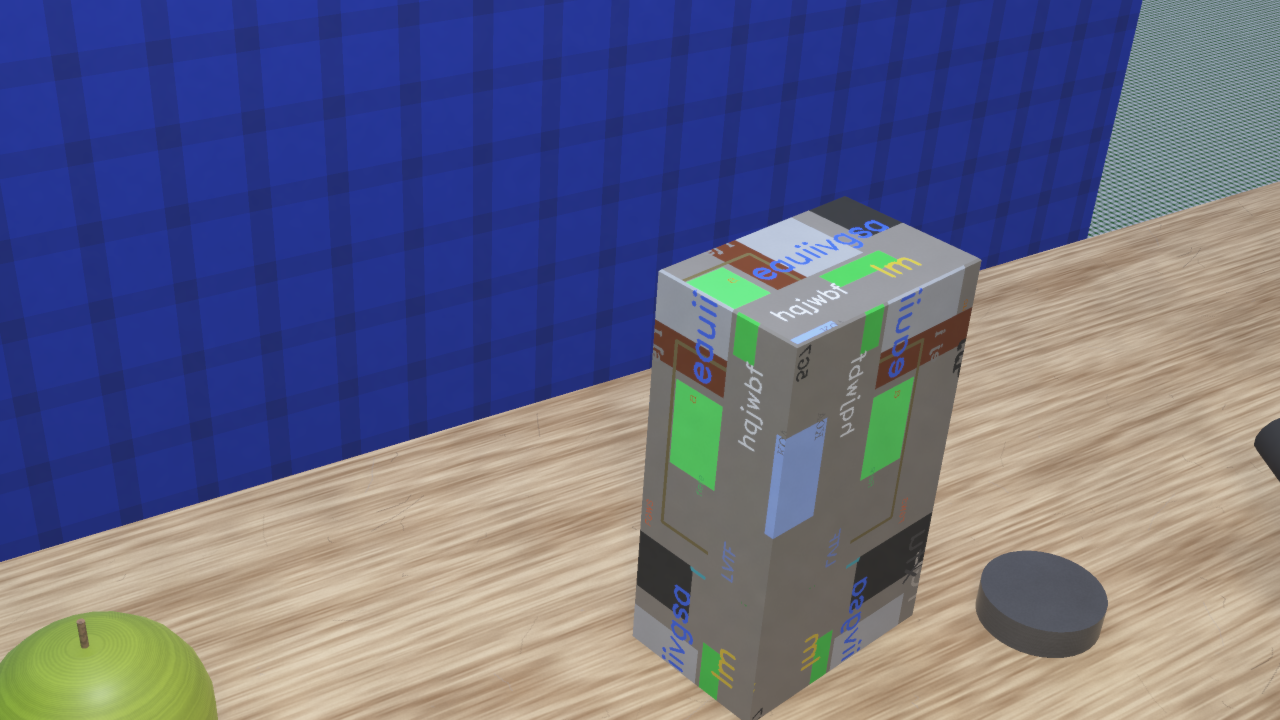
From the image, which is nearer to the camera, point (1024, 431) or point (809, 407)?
point (809, 407)

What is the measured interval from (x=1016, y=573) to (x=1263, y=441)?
4.45 inches

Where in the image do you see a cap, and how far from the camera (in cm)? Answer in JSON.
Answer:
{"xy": [1041, 604], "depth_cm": 61.4}

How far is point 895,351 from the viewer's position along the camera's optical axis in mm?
524

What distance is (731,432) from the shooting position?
518 millimetres

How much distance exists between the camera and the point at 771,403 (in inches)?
19.62

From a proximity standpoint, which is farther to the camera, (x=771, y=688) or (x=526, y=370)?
(x=526, y=370)

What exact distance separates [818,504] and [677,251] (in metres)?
0.590

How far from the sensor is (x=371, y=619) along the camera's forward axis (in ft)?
1.982

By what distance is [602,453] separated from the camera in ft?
2.323

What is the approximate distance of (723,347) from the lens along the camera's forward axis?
507 millimetres

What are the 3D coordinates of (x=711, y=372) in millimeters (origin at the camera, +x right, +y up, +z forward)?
(24, -4, 516)

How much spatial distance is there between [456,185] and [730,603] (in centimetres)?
49.1

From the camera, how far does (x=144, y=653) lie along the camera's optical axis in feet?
1.603

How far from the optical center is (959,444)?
28.77 inches

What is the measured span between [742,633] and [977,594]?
5.07 inches

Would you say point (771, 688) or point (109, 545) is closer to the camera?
point (771, 688)

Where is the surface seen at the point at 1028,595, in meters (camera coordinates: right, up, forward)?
(0.155, -0.094, 0.618)
